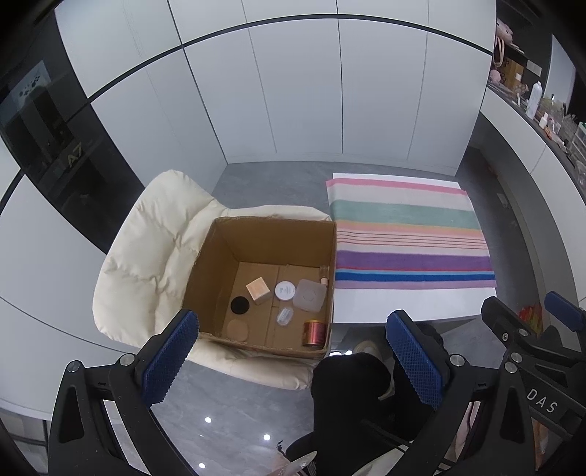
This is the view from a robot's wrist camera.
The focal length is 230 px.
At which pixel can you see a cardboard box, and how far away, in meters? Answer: [263, 264], 0.687 meters
